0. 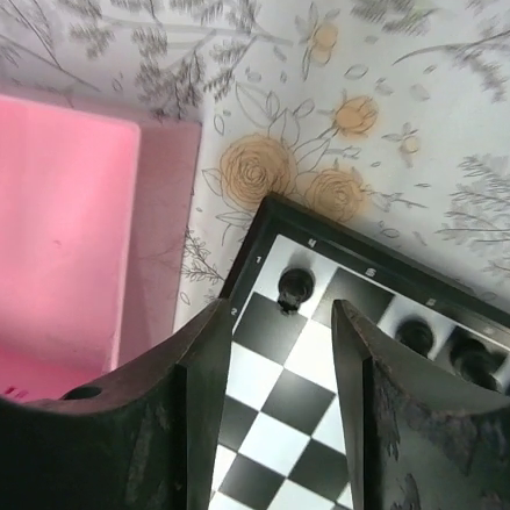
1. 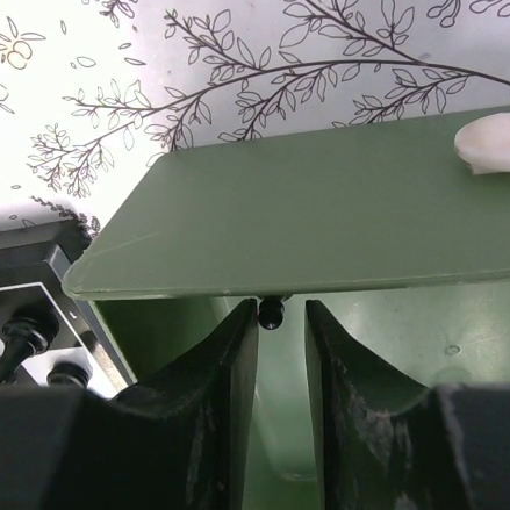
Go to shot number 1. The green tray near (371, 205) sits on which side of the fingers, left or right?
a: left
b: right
b: right
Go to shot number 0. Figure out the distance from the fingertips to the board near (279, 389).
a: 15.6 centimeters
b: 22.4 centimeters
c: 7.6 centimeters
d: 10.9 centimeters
d: 10.9 centimeters
